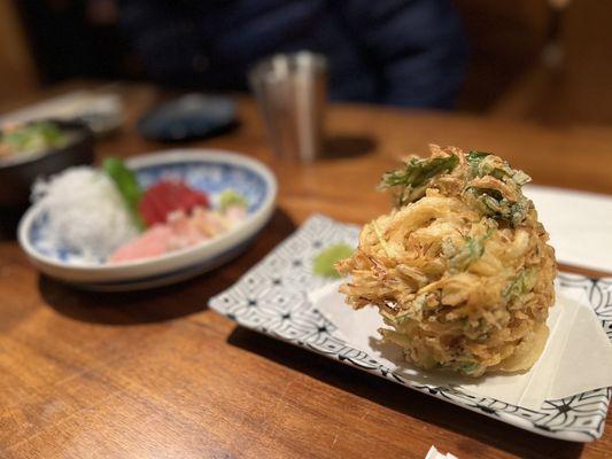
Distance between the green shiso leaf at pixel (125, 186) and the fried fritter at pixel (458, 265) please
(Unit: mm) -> 282 mm
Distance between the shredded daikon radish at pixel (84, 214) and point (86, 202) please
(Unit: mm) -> 14 mm
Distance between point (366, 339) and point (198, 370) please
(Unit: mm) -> 95 mm
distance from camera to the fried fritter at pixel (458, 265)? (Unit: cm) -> 38 cm
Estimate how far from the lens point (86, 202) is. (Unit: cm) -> 56 cm
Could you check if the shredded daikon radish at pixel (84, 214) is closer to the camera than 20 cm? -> no
